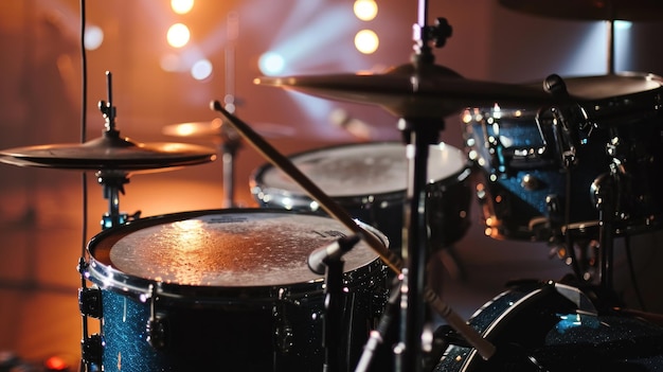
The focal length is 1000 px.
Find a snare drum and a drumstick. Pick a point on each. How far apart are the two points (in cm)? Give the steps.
Snare drum: pixel (377, 187), depth ~ 161.7 cm
Drumstick: pixel (355, 228), depth ~ 96.9 cm
Difference in the image plane ~ 6.4 cm
Depth difference = 161.7 - 96.9 = 64.8 cm
Straight-line distance = sqrt(difference in the image plane**2 + depth difference**2) = sqrt(6.4**2 + 64.8**2) = 65.1 cm
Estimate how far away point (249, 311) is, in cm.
104.1
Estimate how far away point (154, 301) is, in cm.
104.4
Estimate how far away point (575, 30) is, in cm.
221.7
